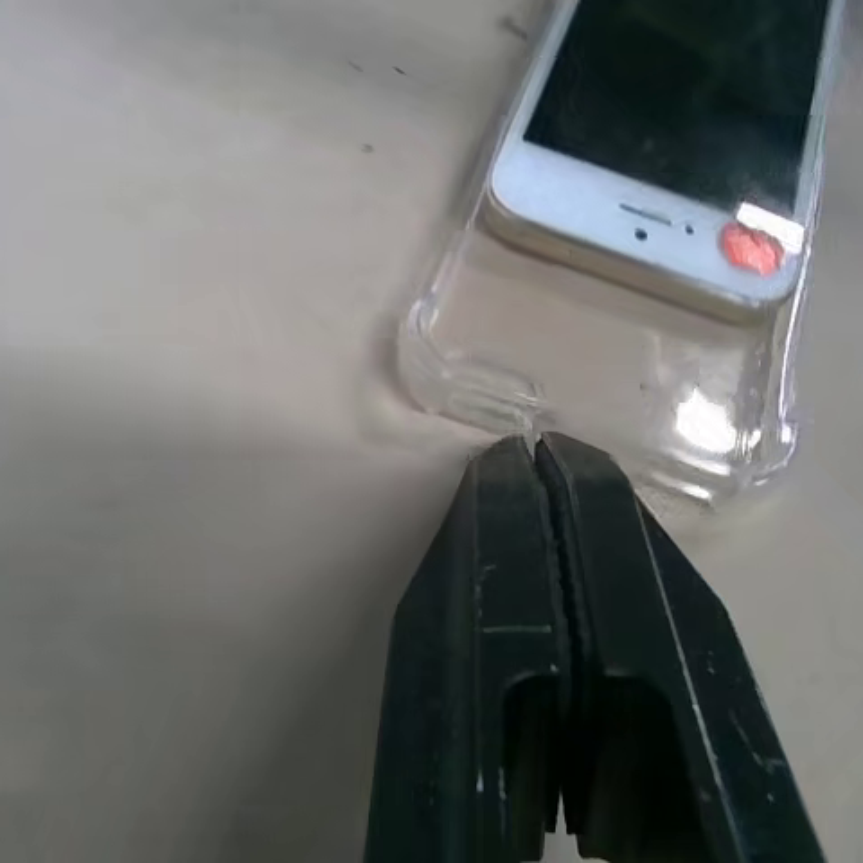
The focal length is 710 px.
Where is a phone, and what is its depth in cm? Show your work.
Position in the image: (655, 166)
Edges: (508, 123), (821, 162)
Apparent size = √((821 - 508)² + (162 - 123)²) = 315 px
Actual size ≈ 5.7 cm
Distance = focal length · actual size / apparent size = 710 · 5.7 / 315 = 12.8 cm
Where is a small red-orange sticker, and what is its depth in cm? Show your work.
Position in the image: (750, 250)
Edges: (721, 239), (782, 260)
Apparent size = √((782 - 721)² + (260 - 239)²) = 65 px
Actual size ≈ 1.1 cm
Distance = focal length · actual size / apparent size = 710 · 1.1 / 65 = 12.0 cm
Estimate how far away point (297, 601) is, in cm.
9.1
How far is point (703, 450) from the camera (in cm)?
10.6
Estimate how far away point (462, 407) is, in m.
0.105
